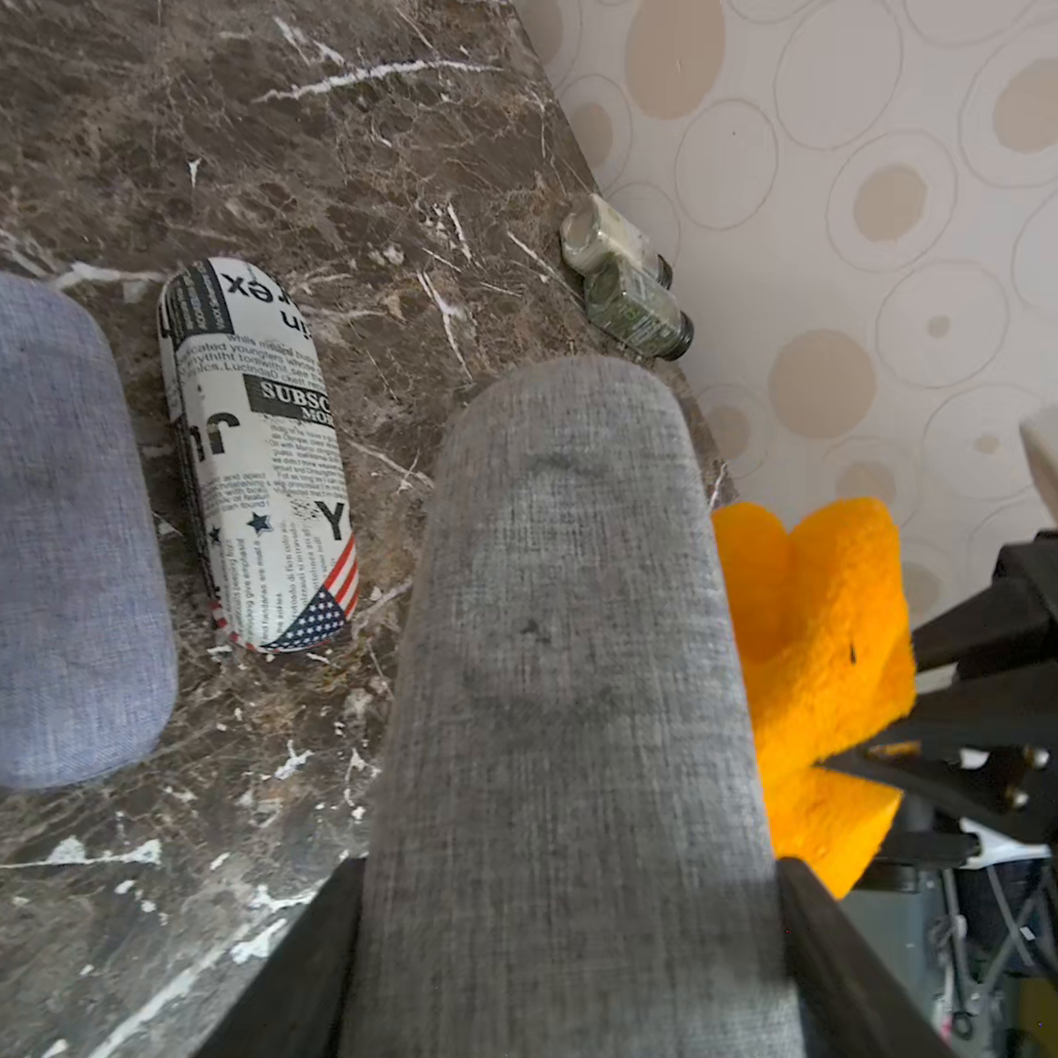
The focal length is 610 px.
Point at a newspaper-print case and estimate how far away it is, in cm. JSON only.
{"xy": [257, 463], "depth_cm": 24.2}
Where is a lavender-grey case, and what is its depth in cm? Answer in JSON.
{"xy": [20, 520], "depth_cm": 18.5}
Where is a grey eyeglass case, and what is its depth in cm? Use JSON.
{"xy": [570, 616], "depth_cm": 10.1}
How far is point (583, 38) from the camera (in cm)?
63.8
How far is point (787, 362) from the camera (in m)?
0.637
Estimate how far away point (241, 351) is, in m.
0.251
